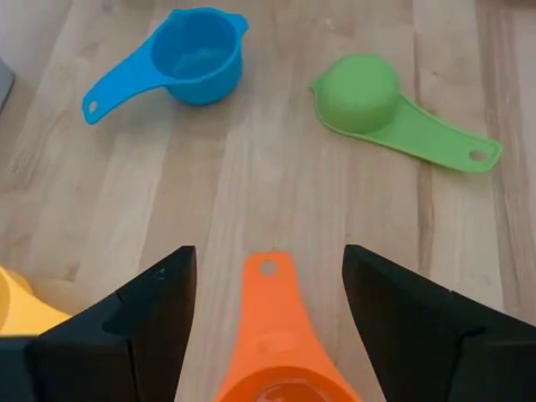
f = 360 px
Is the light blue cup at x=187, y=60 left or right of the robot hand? left
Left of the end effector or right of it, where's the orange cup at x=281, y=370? right
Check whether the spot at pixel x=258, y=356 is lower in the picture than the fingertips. yes
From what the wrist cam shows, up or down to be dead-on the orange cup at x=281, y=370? down
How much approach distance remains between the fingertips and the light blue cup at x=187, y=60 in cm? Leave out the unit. 22.7
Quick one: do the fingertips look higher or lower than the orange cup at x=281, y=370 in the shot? higher
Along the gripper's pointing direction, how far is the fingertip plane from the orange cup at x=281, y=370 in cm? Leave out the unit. 4.1
